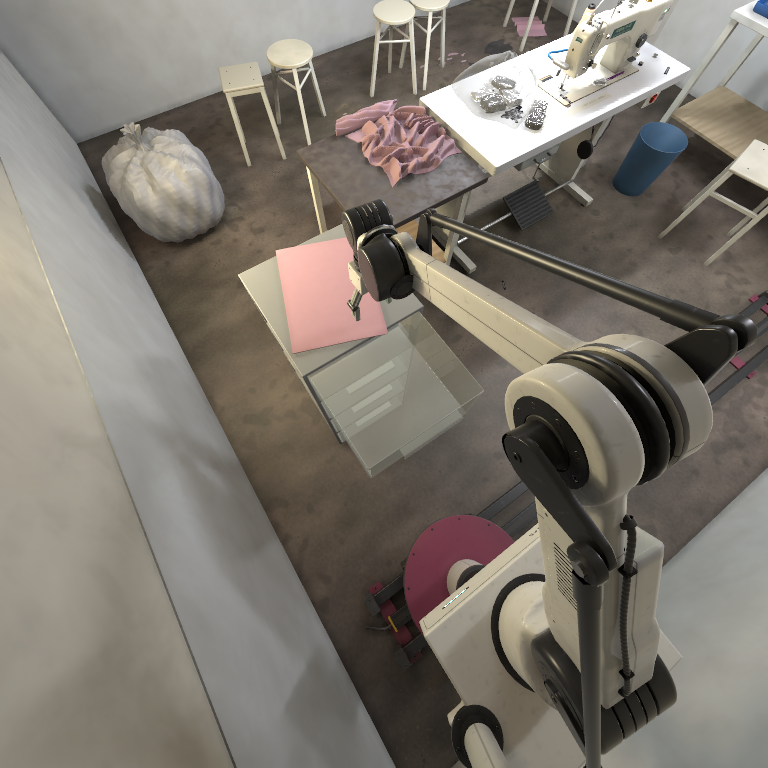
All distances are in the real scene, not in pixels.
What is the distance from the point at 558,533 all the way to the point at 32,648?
0.632m

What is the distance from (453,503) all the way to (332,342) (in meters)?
1.068

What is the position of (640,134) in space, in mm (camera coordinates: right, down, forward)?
(1558, -1515, 2085)

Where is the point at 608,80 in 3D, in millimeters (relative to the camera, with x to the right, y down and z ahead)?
(1022, -1381, 1562)

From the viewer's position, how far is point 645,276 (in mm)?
2093

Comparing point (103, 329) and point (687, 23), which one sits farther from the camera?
point (687, 23)

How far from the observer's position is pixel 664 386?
0.229 metres

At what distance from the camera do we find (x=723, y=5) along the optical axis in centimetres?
238.2

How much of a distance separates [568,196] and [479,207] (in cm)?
62.5

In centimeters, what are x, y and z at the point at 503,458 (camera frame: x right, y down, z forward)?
(58.7, 36.6, 168.6)

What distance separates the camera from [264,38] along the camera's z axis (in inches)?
103.06

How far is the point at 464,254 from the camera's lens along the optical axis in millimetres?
2075

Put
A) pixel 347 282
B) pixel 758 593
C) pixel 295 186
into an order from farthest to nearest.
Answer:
pixel 295 186 > pixel 758 593 > pixel 347 282

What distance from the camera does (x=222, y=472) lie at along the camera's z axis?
136.9 centimetres

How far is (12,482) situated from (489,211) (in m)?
2.520

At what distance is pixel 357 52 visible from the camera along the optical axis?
2927 mm

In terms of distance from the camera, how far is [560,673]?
17.49 inches

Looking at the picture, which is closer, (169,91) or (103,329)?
(103,329)

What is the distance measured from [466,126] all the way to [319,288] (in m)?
1.076

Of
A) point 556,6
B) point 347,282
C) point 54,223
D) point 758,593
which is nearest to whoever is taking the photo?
point 347,282

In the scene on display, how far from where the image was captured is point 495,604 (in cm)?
66.3

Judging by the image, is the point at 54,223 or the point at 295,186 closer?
the point at 54,223

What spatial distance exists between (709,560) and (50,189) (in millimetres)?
3067
